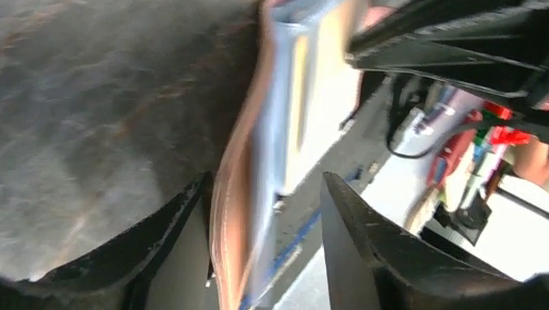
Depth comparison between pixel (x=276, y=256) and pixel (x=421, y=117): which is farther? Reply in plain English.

Pixel (x=421, y=117) is more distant.

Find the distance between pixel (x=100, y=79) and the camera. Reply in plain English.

That's 5.0 inches.

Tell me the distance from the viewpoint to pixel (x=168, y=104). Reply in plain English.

Somewhere near 6.0 inches.

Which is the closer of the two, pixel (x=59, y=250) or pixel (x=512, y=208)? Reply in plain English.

Pixel (x=59, y=250).

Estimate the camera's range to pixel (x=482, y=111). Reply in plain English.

25.1 inches from the camera.

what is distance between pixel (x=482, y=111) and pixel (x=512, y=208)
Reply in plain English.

Around 152.4 inches.

